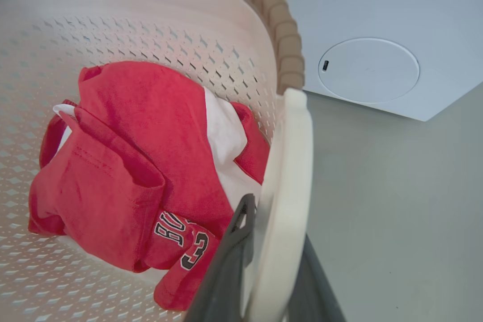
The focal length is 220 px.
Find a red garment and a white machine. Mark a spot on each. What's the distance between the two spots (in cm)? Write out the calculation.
Red garment: pixel (126, 190), depth ~ 16.4 cm
White machine: pixel (398, 54), depth ~ 20.2 cm
Difference in the image plane ~ 26.2 cm
Depth difference = 20.2 - 16.4 = 3.8 cm
Total distance = sqrt(difference in the image plane**2 + depth difference**2) = sqrt(26.2**2 + 3.8**2) = 26.5 cm
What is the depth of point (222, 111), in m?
0.179
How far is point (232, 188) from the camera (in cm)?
18.0
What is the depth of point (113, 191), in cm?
16.7
